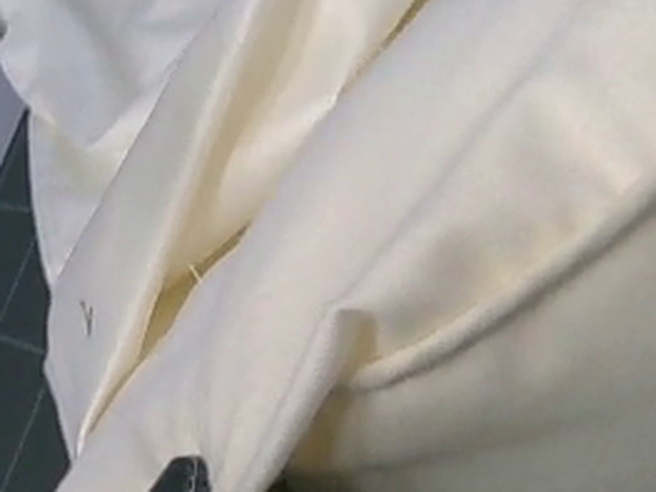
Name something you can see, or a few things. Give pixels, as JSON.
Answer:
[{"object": "puffy pillow", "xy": [634, 186]}]

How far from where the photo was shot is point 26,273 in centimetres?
74.9

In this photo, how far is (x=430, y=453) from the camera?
0.448 ft

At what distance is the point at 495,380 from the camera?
13.3 cm

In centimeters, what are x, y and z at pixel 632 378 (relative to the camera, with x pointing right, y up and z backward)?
(4.0, -1.8, -13.3)

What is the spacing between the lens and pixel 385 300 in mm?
132

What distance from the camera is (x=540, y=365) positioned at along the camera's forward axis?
5.22 inches

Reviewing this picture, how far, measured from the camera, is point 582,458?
13.5 cm

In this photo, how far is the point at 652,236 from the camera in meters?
0.130

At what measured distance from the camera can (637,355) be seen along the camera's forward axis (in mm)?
132
